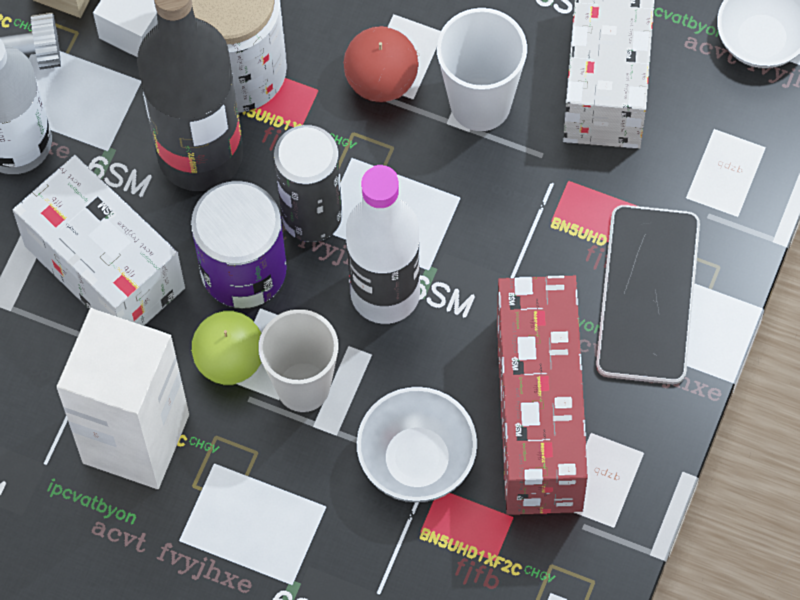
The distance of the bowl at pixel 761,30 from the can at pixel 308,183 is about 0.46 m.
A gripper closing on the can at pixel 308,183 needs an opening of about 0.05 m.
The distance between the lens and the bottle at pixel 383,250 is 2.51 m.
